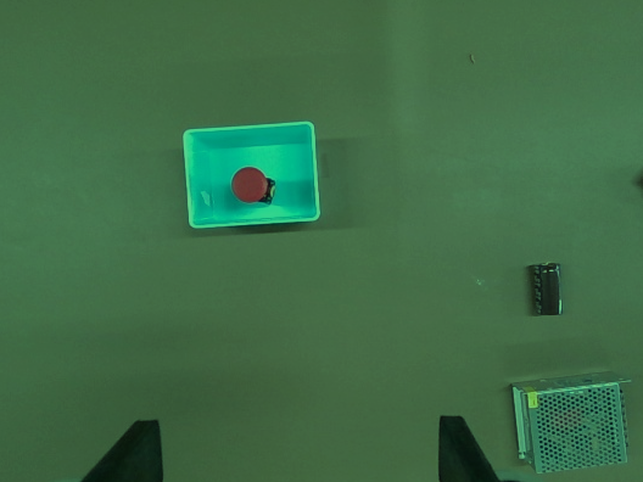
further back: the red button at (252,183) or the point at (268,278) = point at (268,278)
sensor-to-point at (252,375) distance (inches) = 23.1
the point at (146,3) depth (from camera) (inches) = 23.2
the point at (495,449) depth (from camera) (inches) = 22.7
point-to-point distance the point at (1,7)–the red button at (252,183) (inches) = 15.9
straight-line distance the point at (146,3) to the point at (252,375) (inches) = 18.9
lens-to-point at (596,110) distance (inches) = 22.4
